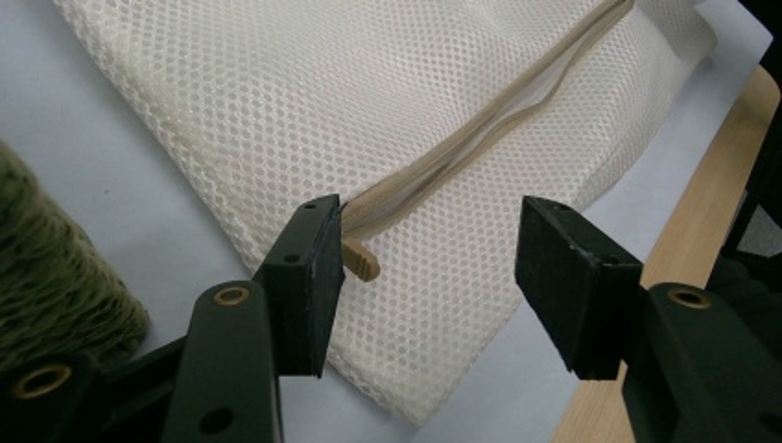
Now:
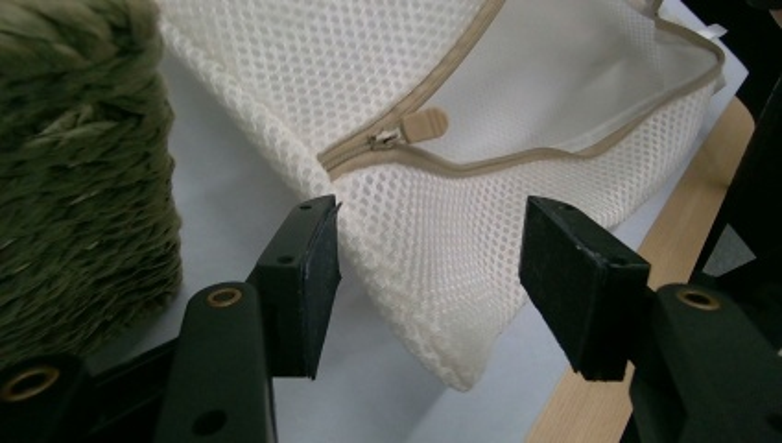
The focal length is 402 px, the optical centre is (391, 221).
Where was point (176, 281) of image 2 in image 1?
[136, 327]
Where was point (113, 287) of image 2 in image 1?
[49, 352]
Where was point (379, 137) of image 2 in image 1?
moved
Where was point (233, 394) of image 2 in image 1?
on the gripper
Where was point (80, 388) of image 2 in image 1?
on the gripper
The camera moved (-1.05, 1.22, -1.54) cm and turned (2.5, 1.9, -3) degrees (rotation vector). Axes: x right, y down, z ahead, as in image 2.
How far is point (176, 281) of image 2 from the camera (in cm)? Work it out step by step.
Same point in image 1: (136, 327)
Lens distortion: small
With the camera's turn undone = (136, 327) rotated by (-2.5, -1.9, 3) degrees = (108, 334)
Shift in x = 108 - 176 = -68 px
Pixels from centre = 108 - 391 = -283 px
Depth = (focal length * move right - pixels from centre * move ahead) / shift = (402 * (-1.05) - (-283) * (-1.54)) / (-68) = (-422.1 - 435.82) / (-68) = -857.92 / (-68) = 12.6 cm
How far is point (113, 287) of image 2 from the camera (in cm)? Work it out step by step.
Same point in image 1: (49, 352)
Lens distortion: small
With the camera's turn undone = (49, 352) rotated by (-2.5, -1.9, 3) degrees = (13, 357)
Shift in x = 13 - 113 = -100 px
Pixels from centre = 13 - 391 = -378 px
Depth = (focal length * move right - pixels from centre * move ahead) / shift = (402 * (-1.05) - (-378) * (-1.54)) / (-100) = (-422.1 - 582.12) / (-100) = -1004.22 / (-100) = 10.0 cm
